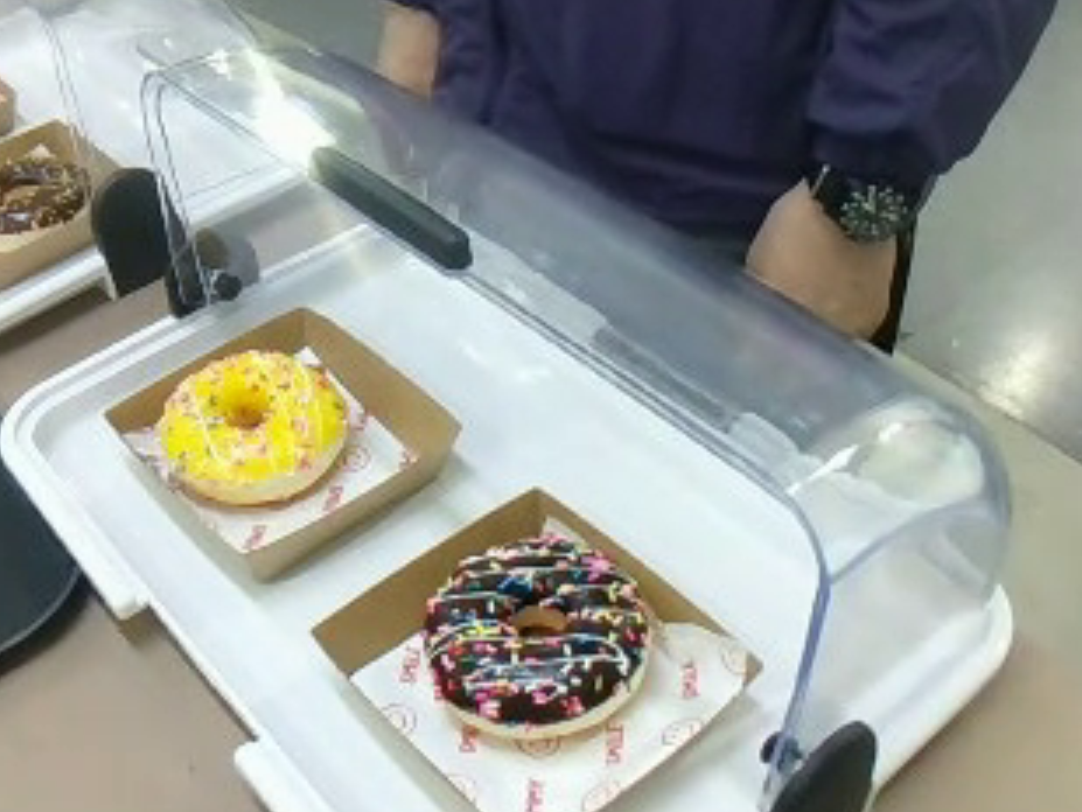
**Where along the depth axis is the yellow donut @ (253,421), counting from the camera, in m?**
The depth is 0.637 m.

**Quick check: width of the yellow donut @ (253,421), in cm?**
I'd put it at 9.0 cm.

